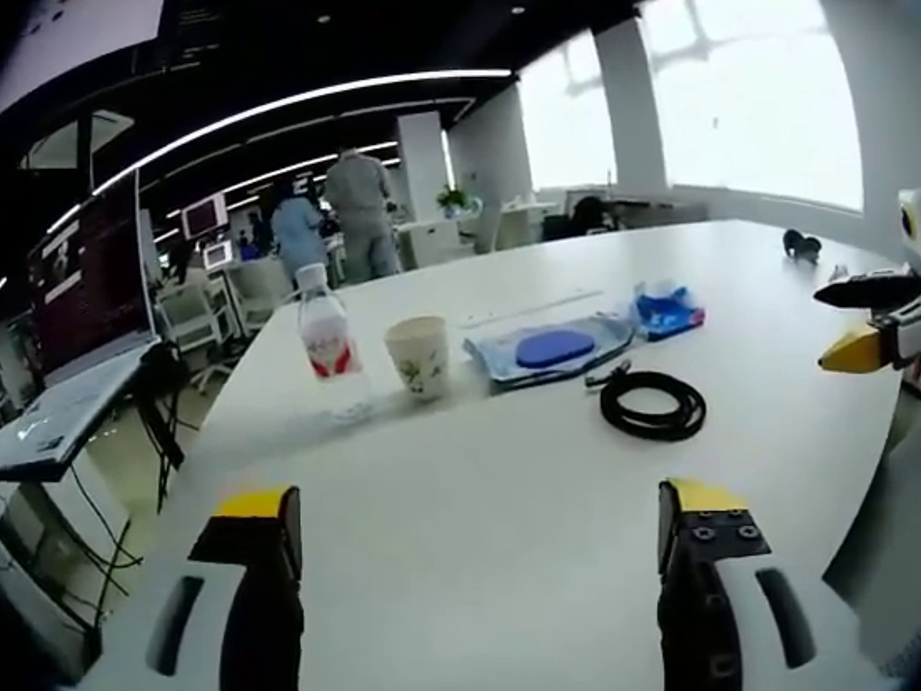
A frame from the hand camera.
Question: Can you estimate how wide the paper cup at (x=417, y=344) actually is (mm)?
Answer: 58 mm wide.

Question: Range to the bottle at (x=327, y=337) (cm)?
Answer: 33.6 cm or so.

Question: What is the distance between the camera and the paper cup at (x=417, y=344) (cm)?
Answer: I'd say 36.6 cm.

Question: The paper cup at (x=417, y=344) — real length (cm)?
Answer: Approximately 9.5 cm.

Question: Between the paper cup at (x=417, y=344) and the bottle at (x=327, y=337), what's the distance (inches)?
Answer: 3.7 in

